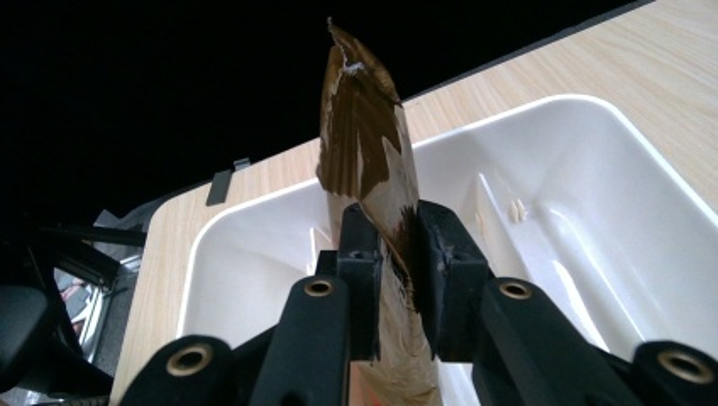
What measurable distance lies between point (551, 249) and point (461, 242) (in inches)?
7.36

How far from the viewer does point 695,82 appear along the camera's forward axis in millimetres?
278

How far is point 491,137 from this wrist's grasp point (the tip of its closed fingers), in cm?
12.2

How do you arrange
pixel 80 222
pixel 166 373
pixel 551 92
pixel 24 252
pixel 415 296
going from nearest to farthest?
pixel 166 373, pixel 415 296, pixel 551 92, pixel 24 252, pixel 80 222

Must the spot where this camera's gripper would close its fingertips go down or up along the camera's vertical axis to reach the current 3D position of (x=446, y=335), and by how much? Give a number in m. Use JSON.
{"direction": "down", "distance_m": 0.020}

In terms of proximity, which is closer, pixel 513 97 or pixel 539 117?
pixel 539 117

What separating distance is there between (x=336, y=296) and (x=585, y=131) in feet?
0.608

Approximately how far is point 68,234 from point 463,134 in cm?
140.7

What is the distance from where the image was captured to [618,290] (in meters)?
0.207

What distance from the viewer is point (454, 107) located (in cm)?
34.7

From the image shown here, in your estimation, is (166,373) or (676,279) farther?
(676,279)

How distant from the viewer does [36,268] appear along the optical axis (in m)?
1.127

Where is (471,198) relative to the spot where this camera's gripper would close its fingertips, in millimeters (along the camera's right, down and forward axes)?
(65, -12, 125)

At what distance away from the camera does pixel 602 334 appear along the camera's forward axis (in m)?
0.201

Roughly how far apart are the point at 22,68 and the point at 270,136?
59.2cm

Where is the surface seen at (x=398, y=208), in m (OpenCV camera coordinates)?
(0.010, 0.001, 0.092)

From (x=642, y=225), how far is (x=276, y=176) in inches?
11.67

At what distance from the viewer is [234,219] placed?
22.4cm

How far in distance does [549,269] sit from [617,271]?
0.116 feet

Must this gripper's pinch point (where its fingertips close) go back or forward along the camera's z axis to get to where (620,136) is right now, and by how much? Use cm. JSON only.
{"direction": "forward", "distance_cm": 5.9}

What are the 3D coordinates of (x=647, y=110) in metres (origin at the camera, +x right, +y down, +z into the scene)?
(0.220, -0.071, 0.276)

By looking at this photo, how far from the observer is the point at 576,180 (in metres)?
0.219

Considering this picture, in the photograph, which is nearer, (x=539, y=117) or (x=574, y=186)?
(x=539, y=117)

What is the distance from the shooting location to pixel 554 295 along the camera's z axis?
0.726 ft

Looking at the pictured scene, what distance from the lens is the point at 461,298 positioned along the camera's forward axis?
76mm

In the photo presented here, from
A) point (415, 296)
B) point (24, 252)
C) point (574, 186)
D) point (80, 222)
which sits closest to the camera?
point (415, 296)

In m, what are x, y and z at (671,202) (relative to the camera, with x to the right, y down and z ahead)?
(0.129, -0.001, 0.150)
